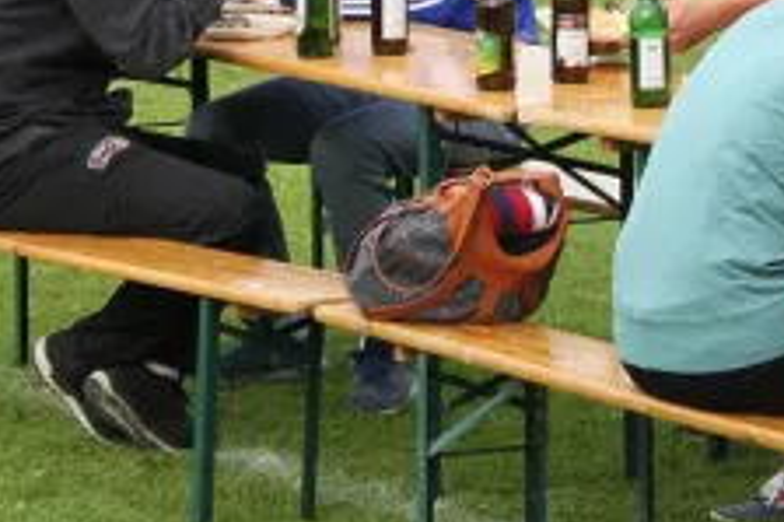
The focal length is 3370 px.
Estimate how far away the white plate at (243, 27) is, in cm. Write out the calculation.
Endpoints: (207, 27), (295, 27)
Physical span ≈ 23.9 cm
Apparent span = 295 − 207 = 88 px
Distance from the camera = focal length × physical span ÷ apparent span = 3370 × 23.9 ÷ 88 = 915.3 cm
